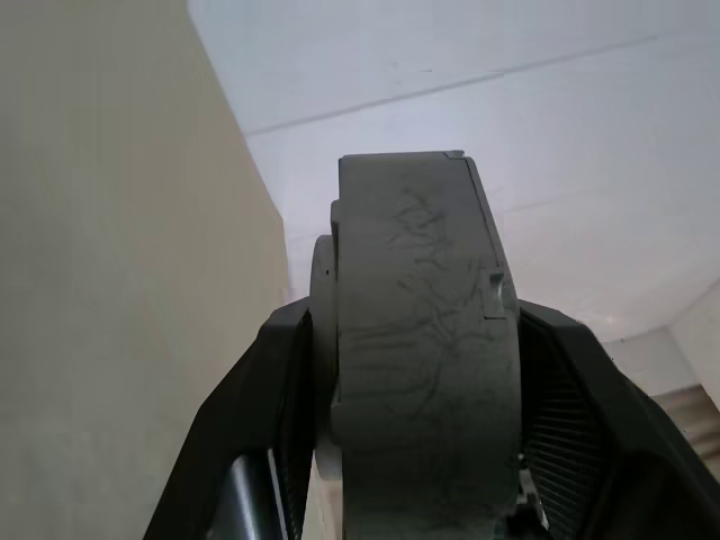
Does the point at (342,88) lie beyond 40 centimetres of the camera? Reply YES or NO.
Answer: YES
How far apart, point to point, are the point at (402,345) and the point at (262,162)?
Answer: 59.6 centimetres
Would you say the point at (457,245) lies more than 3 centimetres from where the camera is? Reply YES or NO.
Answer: YES
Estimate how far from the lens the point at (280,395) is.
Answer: 6.5 centimetres
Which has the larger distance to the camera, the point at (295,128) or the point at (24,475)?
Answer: the point at (295,128)
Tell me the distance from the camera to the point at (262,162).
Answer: 62.5 centimetres
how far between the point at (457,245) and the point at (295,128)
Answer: 54.7 centimetres
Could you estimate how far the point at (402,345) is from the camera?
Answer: 7.2 centimetres
